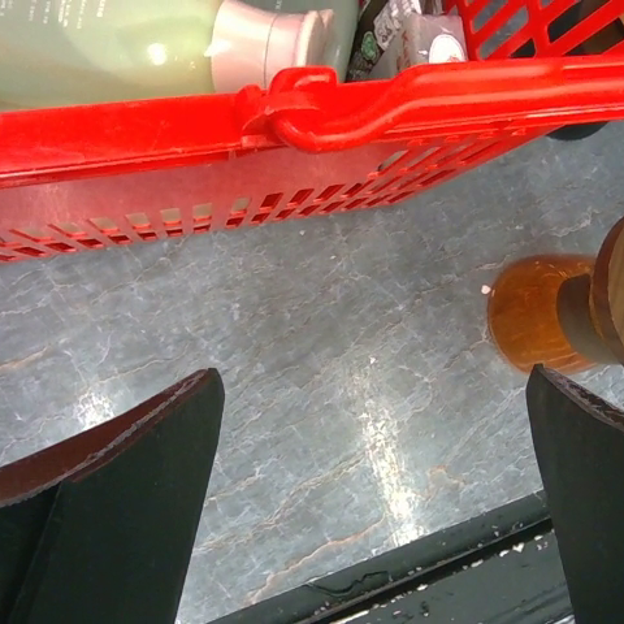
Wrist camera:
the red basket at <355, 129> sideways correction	left by 0.4 centimetres
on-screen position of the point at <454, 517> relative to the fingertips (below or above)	below
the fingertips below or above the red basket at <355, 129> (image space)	below
